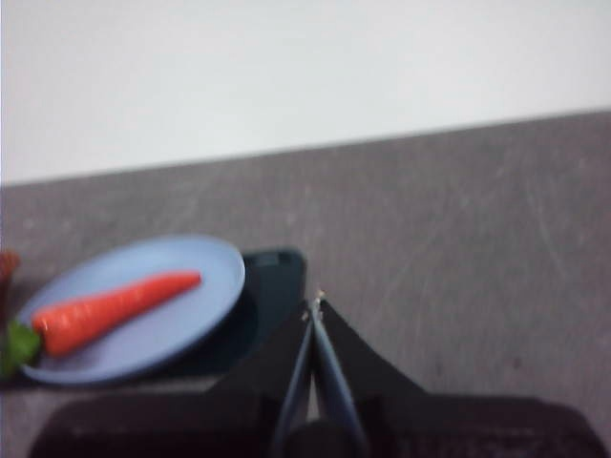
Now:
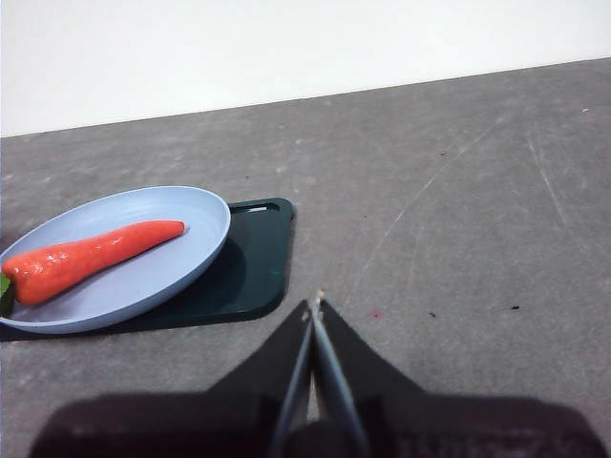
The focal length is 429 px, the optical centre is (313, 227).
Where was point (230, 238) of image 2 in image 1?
[246, 289]
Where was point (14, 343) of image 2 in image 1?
[39, 394]
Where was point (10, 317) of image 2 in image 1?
[38, 368]
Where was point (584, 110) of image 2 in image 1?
[581, 163]
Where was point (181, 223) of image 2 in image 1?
[198, 275]
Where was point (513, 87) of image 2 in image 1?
[512, 138]
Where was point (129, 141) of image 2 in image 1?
[145, 188]
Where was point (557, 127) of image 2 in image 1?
[554, 179]
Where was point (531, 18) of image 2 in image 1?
[527, 73]
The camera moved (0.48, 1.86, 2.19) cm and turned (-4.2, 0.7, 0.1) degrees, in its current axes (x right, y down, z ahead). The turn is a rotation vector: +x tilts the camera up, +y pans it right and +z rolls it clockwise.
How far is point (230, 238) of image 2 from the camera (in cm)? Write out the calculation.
Match in image 1: (246, 289)
Lens distortion: small
Corrected for the turn = (246, 289) rotated by (4.2, -0.7, -0.1) degrees = (241, 257)
Disparity in y = 257 - 238 = 19 px
Pixels from centre = 257 - 227 = 30 px
Depth = (focal length × move down - pixels from centre × move ahead) / disparity = (429 × 1.86 - 30 × 2.19) / 19 = (797.94 - 65.7) / 19 = 732.24 / 19 = 38.5 cm
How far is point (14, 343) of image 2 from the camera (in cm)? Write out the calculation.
Match in image 1: (39, 394)
Lens distortion: small
Corrected for the turn = (39, 394) rotated by (4.2, -0.7, -0.1) degrees = (39, 360)
Disparity in x = 39 - 14 = 25 px
Pixels from centre = 39 - 313 = -274 px
Depth = (focal length × move right - pixels from centre × move ahead) / disparity = (429 × 0.48 - (-274) × 2.19) / 25 = (205.92 - (-600.06)) / 25 = 805.98 / 25 = 32.2 cm
